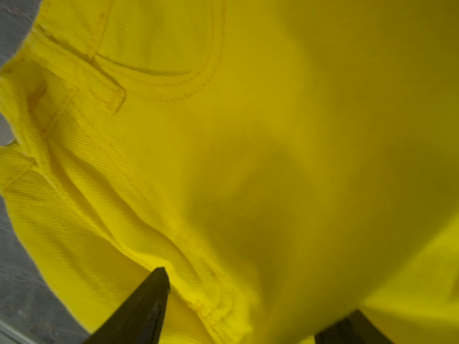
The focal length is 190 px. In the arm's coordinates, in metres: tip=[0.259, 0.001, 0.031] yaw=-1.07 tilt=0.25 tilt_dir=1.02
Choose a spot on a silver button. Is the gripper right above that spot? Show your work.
Silver button: at (4, 132)
Spot straight below the gripper: (234, 252)
Offset right in the image ~ -0.135 m
Offset up in the image ~ 0.065 m
Image right, in the arm's axes = (cos(yaw), sin(yaw)) = (cos(-1.07), sin(-1.07)) = (0.480, -0.877)
Image up, in the arm's axes = (-sin(yaw), cos(yaw)) = (0.877, 0.480)
Move = offset right * image right + offset up * image up = -0.135 * (0.480, -0.877) + 0.065 * (0.877, 0.480) = (-0.008, 0.150) m
New position = tip + move = (0.259, 0.001) + (-0.008, 0.150) = (0.251, 0.151) m
Length of the move = sqrt((-0.008)**2 + 0.150**2) = 0.150 m
Lined up (within 0.02 m)? 0.150 >= 0.02, so no
